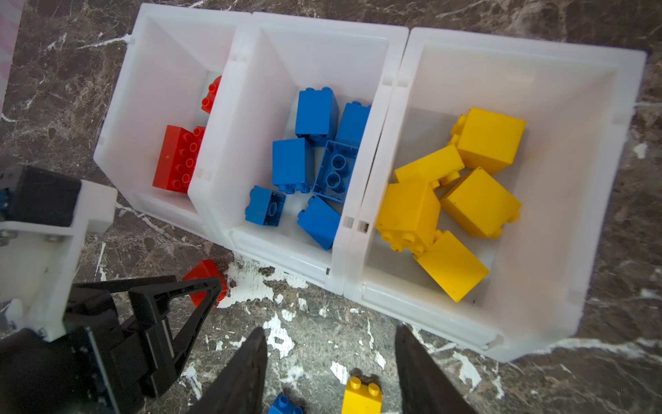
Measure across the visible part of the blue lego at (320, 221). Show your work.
True span ≈ 3.1 cm
Edges: (309, 234), (333, 208)
Span in the image = sqrt((333 - 309)^2 + (234 - 208)^2) = 35 px
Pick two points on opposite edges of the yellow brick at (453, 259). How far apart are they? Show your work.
True span ≈ 3.2 cm
Edges: (434, 279), (466, 248)
Span in the image = sqrt((466 - 434)^2 + (279 - 248)^2) = 45 px
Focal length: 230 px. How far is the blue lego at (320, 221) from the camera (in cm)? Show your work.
Distance = focal length * true span / span in the image = 230 * 3.1 / 35 = 20.4 cm
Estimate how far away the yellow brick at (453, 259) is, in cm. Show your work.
Distance = focal length * true span / span in the image = 230 * 3.2 / 45 = 16.4 cm
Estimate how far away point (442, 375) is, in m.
0.068
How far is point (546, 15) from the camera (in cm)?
20.3
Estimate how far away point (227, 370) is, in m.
0.071
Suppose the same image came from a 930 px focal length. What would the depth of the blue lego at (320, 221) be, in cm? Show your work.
Distance = focal length * true span / span in the image = 930 * 3.1 / 35 = 82.4 cm
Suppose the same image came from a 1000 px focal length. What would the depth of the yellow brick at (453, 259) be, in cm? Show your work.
Distance = focal length * true span / span in the image = 1000 * 3.2 / 45 = 71.1 cm
